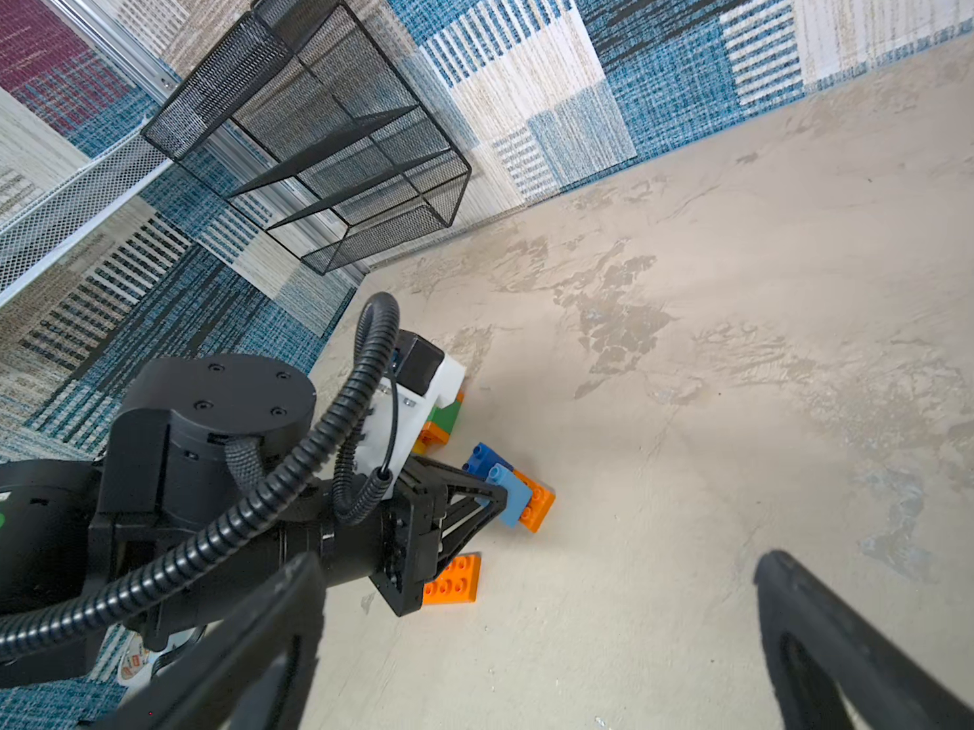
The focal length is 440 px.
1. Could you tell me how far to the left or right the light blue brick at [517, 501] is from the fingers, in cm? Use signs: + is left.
2.2
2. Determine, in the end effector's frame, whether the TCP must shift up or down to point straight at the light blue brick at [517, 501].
down
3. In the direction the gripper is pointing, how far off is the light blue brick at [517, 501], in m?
0.208
